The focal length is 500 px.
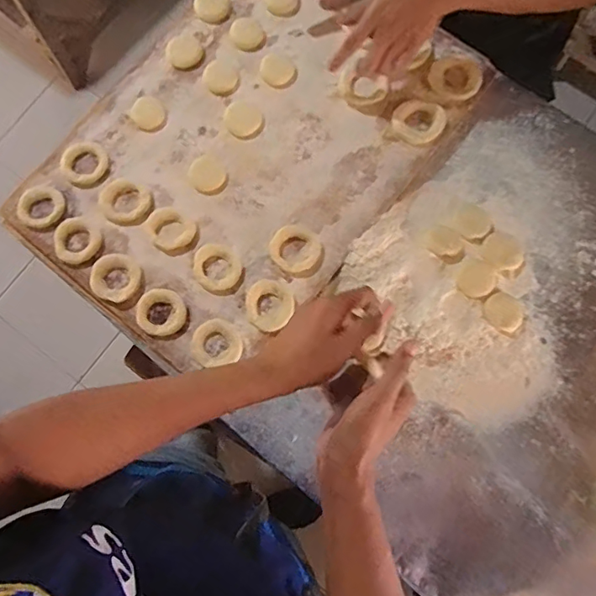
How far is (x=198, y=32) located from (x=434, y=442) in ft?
2.166

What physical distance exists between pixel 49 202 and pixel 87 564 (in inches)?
20.95

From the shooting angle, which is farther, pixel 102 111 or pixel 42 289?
pixel 42 289

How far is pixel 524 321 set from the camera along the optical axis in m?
0.677

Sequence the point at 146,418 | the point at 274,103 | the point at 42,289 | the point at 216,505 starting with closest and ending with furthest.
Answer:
1. the point at 146,418
2. the point at 216,505
3. the point at 274,103
4. the point at 42,289

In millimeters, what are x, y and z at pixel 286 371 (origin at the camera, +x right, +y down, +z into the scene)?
(-12, 69, 477)

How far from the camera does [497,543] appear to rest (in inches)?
24.48

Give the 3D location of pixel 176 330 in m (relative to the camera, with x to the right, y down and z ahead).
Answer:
(-0.159, 0.043, 0.650)

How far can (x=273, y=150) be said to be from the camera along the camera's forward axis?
0.698m

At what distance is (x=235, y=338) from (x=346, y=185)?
0.259 meters

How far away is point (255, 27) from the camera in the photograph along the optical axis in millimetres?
745

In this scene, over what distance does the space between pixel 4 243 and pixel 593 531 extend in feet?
5.727

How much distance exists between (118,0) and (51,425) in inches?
68.80

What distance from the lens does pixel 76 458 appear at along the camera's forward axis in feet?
1.391

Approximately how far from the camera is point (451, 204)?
0.709 metres

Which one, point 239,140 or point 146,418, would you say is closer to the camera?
point 146,418

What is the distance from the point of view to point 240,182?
0.692m

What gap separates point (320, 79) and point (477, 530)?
630 mm

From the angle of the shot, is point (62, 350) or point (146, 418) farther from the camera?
point (62, 350)

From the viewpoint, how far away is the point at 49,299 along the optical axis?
5.473 ft

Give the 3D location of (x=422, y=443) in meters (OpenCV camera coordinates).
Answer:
(0.156, 0.184, 0.645)

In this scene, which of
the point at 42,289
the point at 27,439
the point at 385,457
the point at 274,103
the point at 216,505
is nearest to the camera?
the point at 27,439

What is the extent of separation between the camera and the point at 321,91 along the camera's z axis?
72.1 centimetres
